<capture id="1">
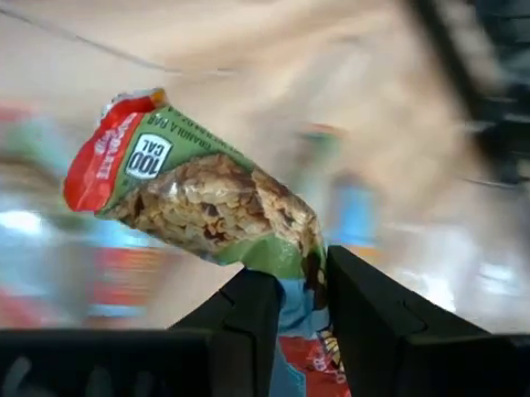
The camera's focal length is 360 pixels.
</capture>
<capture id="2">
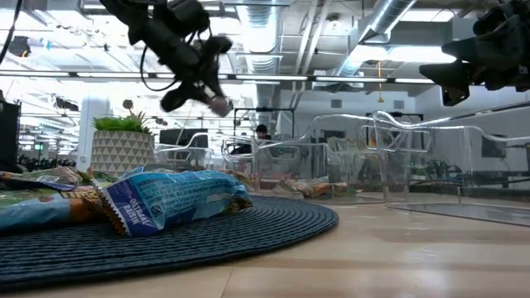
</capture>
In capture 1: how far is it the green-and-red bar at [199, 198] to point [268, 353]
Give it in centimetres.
3.9

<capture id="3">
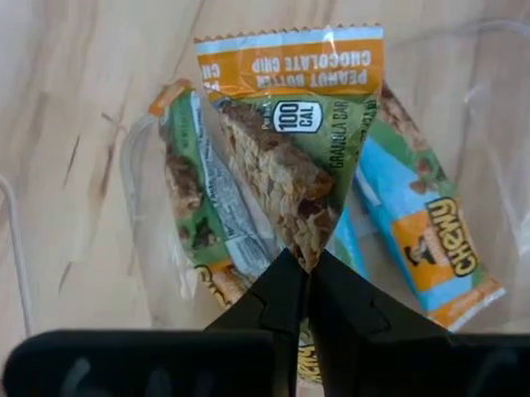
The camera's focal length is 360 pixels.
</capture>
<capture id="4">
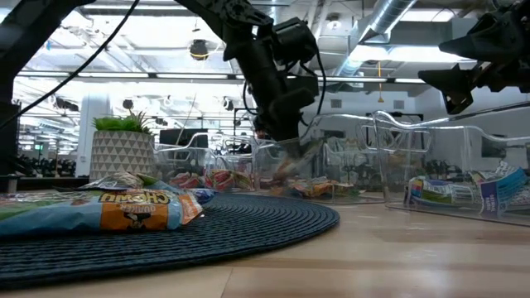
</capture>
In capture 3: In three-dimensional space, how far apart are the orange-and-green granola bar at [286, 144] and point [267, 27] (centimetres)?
13.2

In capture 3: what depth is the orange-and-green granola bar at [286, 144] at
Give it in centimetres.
8.9

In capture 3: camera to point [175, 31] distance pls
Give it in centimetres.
19.9

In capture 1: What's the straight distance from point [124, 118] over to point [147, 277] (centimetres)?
17.9

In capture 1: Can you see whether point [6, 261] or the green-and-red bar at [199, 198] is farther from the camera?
point [6, 261]

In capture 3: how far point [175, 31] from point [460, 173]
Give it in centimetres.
16.8

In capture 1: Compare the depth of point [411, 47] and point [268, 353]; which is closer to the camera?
point [268, 353]

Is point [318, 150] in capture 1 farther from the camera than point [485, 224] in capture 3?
Yes.

